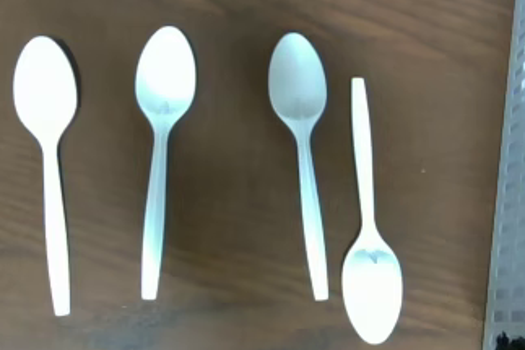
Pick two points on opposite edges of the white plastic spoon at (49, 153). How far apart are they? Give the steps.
Physical size ≈ 17.2 cm
Opposite edges: (39, 36), (65, 315)
Apparent size = √((65 − 39)² + (315 − 36)²) = 280 px
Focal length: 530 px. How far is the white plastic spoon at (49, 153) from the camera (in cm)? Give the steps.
Distance = focal length × physical size / apparent size = 530 × 17.2 / 280 = 32.6 cm
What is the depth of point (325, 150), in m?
0.339
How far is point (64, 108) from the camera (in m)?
0.324
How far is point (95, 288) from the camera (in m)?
0.306
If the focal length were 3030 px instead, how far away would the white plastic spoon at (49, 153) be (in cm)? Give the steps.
Distance = focal length × physical size / apparent size = 3030 × 17.2 / 280 = 186.1 cm
